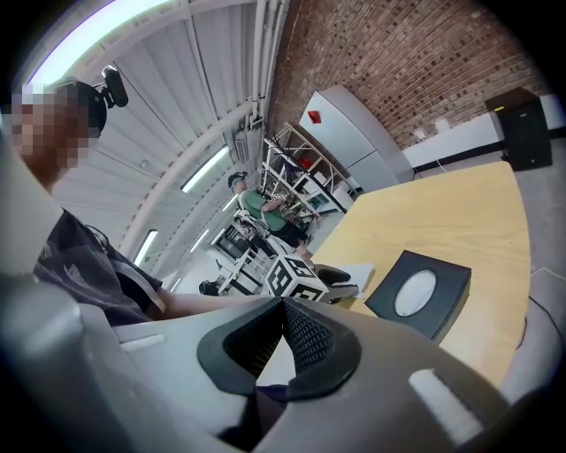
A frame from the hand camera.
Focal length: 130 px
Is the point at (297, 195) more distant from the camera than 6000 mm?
no
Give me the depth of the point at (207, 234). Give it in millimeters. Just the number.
4332
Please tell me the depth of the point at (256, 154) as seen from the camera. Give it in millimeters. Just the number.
3751
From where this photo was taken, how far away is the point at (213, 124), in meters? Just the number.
1.901
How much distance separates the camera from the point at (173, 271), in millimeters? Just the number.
3903
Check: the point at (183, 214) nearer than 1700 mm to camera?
no
